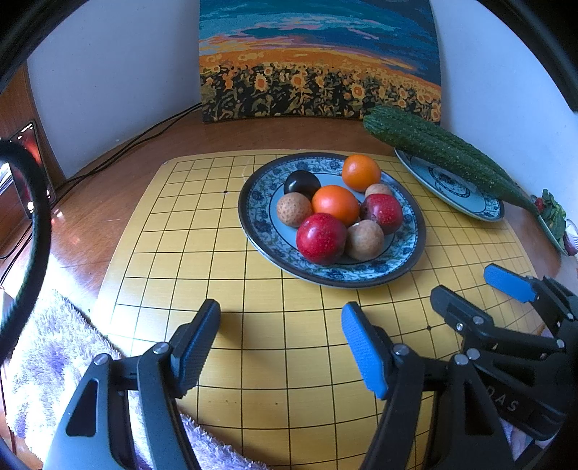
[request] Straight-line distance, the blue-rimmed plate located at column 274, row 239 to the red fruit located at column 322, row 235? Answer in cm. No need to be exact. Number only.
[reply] 4
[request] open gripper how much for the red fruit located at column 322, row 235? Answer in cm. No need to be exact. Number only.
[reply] 3
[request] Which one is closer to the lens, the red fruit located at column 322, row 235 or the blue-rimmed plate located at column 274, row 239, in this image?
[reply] red fruit
